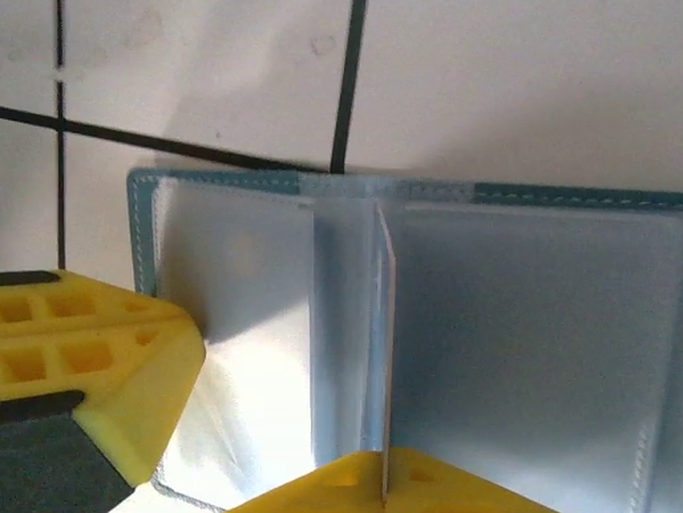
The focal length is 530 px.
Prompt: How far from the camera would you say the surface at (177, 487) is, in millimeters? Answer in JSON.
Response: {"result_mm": 170}

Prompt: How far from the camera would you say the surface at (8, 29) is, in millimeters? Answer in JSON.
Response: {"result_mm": 176}

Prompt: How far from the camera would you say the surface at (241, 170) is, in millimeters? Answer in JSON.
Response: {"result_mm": 141}

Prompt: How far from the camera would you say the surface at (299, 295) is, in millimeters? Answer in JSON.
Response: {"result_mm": 127}

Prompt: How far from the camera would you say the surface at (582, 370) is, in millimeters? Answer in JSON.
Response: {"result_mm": 101}

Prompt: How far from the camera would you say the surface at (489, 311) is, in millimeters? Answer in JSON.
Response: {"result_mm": 111}

